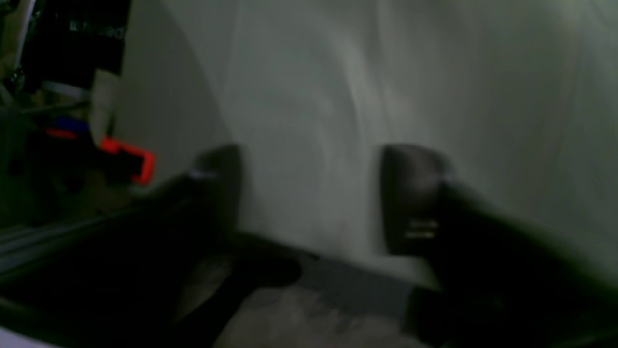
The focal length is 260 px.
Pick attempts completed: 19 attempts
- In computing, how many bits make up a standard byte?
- Eight bits
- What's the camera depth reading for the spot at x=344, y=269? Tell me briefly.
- Depth: 211 mm.
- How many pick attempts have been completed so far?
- 19 attempts
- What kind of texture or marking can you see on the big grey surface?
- Faint, soft streaks or creases
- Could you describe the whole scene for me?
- A broad, plain grey surface fills most of the view, with blurry dark gripper fingers reaching in from the lower left and lower right. On the left is a dark, cluttered area with a bright red object and some pale pieces. A dark rounded shape sits near the bottom, below the edge of the grey surface.
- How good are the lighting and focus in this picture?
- The picture is dim, and the dark shapes near the bottom are very blurry.
